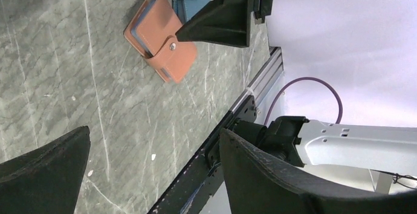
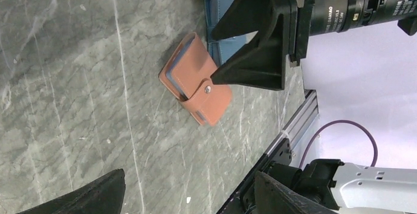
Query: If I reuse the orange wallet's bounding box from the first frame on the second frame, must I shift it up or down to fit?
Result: down
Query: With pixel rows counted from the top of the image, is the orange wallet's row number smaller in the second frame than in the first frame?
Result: no
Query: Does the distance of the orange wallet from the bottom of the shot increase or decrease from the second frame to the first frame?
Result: increase
